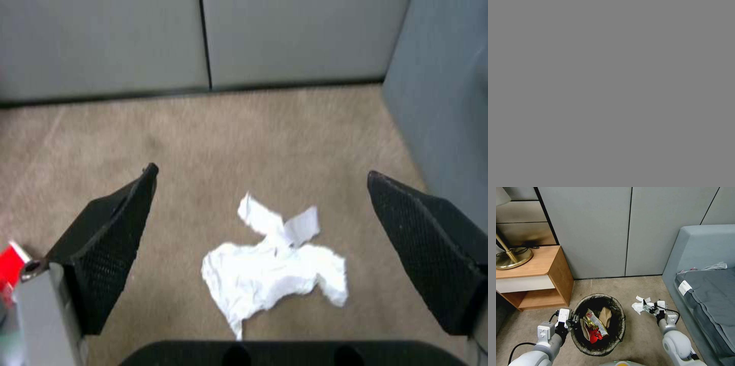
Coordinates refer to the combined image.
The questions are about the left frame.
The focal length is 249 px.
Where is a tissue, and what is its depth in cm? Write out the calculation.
Position in the image: (270, 269)
Endpoints: (203, 279), (312, 244)
Span in the image = sqrt((312 - 203)^2 + (279 - 244)^2) = 114 px
Real span ≈ 16.3 cm
Distance = focal length * real span / span in the image = 249 * 16.3 / 114 = 35.6 cm
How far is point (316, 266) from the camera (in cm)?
34.1
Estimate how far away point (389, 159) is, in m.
0.465
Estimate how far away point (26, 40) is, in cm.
52.0
